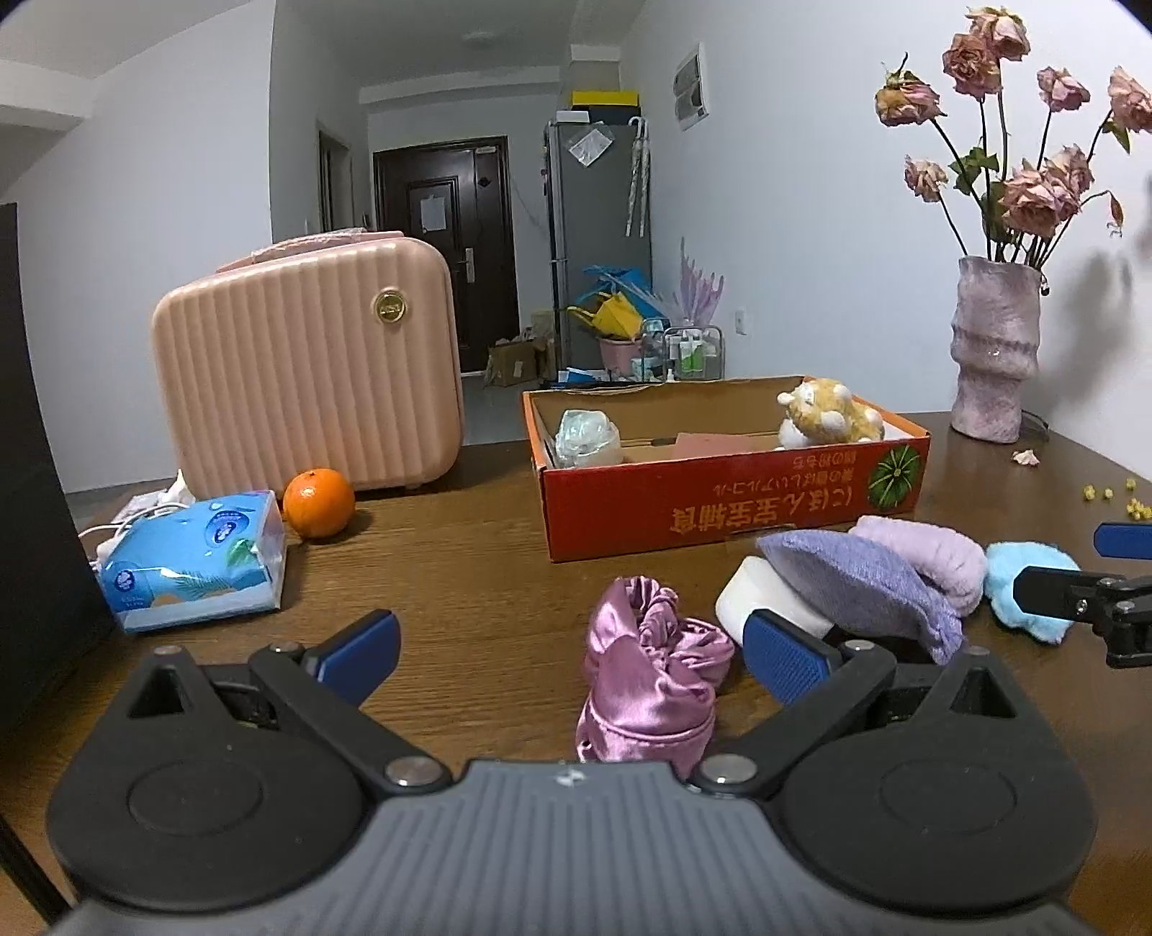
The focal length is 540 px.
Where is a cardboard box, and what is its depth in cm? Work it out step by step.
Pixel: (510, 362)
Edge pixels: (488, 365), (536, 362)
Size in pixels = sqrt((536 - 488)^2 + (365 - 362)^2) = 48 px
Actual size ≈ 38.2 cm
Depth = focal length * actual size / size in pixels = 540 * 38.2 / 48 = 429.8 cm
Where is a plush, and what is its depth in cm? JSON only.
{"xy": [826, 414], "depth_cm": 40.7}
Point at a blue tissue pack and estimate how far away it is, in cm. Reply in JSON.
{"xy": [209, 560], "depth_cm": 29.5}
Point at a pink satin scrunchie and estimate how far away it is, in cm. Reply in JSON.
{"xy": [654, 667], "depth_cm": 19.5}
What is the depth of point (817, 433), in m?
0.414
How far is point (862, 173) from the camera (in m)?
0.984
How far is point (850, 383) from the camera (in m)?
1.226
